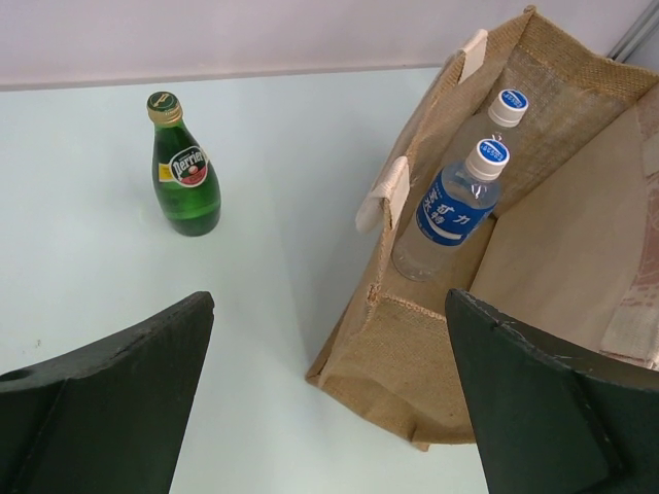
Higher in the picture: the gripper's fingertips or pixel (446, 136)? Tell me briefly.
In the picture, pixel (446, 136) appears higher than the gripper's fingertips.
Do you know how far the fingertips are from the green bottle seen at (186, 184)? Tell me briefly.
My estimate: 30.9 centimeters.
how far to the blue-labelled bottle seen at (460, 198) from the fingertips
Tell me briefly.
Around 25.1 centimeters to the blue-labelled bottle seen at (460, 198).
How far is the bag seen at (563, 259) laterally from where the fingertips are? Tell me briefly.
Around 22.0 centimeters to the right.
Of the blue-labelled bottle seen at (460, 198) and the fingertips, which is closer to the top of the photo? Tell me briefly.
The blue-labelled bottle seen at (460, 198) is nearer the top of the photo than the fingertips.
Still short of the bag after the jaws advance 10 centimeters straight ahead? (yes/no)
yes
